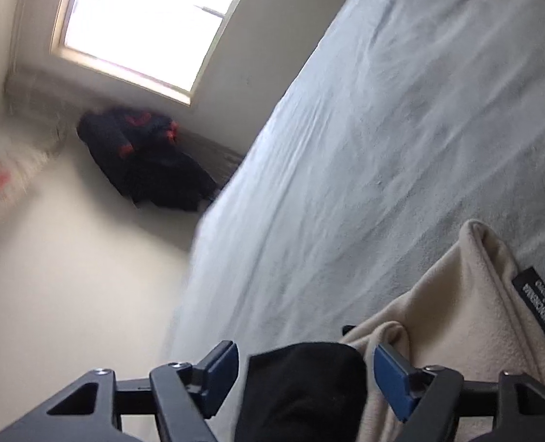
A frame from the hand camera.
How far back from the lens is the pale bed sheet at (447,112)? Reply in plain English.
The pale bed sheet at (447,112) sits about 23.9 cm away.
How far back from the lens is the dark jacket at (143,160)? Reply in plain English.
The dark jacket at (143,160) sits about 231.4 cm away.
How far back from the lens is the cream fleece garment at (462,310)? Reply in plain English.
The cream fleece garment at (462,310) sits about 13.4 cm away.
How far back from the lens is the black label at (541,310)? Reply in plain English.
The black label at (541,310) sits about 10.3 cm away.
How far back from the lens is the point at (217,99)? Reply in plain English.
The point at (217,99) sits about 240.1 cm away.
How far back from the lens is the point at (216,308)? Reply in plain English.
The point at (216,308) sits about 74.3 cm away.
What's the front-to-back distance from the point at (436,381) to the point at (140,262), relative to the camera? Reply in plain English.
215.6 cm.
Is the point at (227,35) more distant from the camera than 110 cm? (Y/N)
Y
